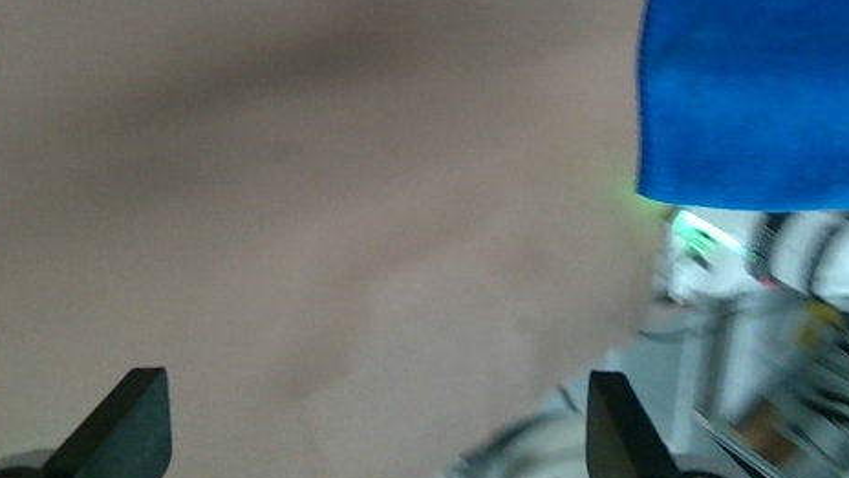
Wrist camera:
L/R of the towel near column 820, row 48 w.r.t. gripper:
right
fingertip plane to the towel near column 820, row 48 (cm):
17.7
